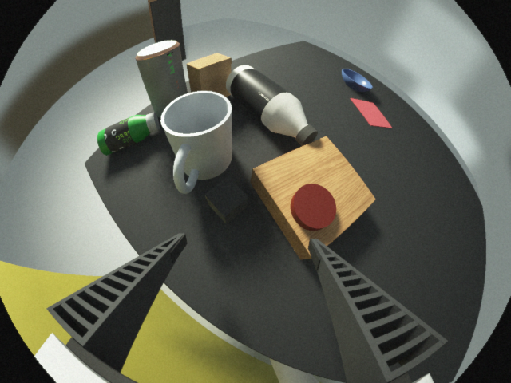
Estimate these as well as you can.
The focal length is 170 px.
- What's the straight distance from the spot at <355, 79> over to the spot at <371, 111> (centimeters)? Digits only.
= 15.2
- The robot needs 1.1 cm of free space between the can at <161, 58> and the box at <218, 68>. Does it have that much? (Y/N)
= N
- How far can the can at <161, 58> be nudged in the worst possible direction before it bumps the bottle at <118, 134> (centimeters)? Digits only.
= 1.1
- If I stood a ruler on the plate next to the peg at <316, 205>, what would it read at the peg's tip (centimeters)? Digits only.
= 1.1
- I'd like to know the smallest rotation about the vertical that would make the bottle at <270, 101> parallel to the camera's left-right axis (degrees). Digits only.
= 54
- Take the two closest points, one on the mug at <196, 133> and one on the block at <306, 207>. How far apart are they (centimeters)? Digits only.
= 3.6
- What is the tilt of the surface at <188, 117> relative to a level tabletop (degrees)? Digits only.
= 90
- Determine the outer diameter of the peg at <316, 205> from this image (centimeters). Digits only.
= 4.7
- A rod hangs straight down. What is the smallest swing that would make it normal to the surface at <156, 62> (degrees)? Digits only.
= 90
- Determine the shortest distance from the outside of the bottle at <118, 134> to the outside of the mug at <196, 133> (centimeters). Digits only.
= 5.2
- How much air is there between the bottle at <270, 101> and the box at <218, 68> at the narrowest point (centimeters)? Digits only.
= 0.5
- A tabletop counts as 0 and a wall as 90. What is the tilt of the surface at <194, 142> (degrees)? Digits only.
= 90
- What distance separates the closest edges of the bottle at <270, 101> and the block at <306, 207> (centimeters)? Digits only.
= 0.5
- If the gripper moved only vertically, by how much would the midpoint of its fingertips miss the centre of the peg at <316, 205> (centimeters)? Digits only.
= 7.9
